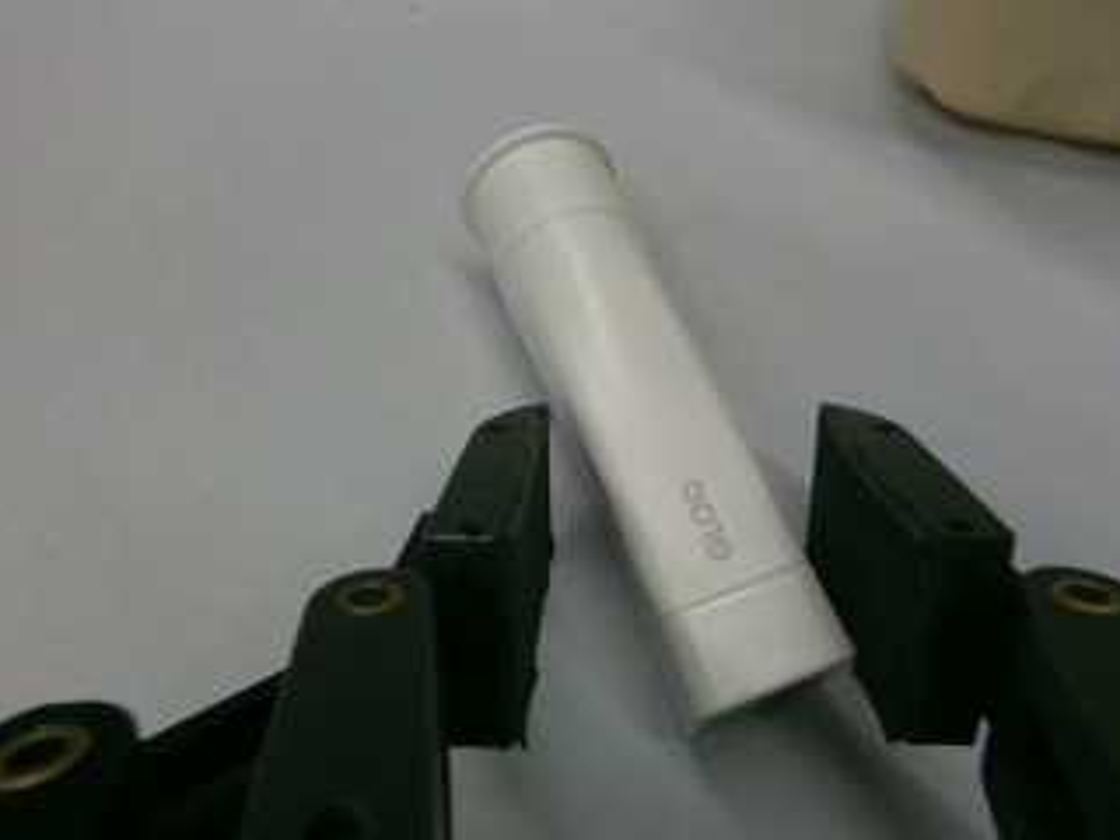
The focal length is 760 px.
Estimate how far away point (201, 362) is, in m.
0.126
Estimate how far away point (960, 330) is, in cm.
12.9
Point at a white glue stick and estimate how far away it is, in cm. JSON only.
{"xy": [747, 628], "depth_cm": 8.3}
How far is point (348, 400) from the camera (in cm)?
12.2
